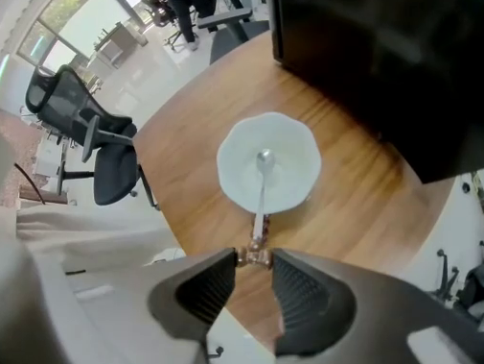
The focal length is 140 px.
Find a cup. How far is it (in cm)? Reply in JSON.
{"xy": [231, 167], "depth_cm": 15.0}
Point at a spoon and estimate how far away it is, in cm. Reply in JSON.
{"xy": [265, 160], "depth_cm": 14.6}
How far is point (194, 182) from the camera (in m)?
0.24
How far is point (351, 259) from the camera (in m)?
0.17
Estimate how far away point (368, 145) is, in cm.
19.5
